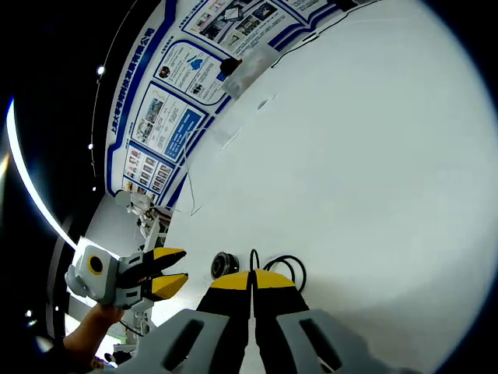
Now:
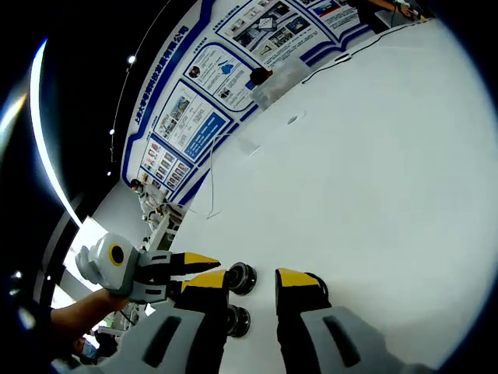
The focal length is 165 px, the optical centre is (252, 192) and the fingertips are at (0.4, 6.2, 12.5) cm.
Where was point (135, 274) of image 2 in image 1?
[117, 281]
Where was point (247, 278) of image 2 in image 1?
[229, 266]
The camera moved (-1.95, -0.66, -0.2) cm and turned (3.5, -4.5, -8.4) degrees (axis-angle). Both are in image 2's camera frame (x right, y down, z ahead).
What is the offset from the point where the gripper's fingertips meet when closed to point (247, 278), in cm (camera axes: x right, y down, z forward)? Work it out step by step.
In image 1: (229, 266)
Lens distortion: too large to triangulate
Depth ≈ 17.8 cm
Right of the camera ≈ -0.6 cm
Down from the camera ≈ 10.1 cm
From the fingertips = (right, down, depth) − fingertips = (-0.6, 10.1, 17.8) − (0.4, 6.2, 12.5) = (-1.0, 3.9, 5.3) cm
Would closing now pinch that exact spot? no
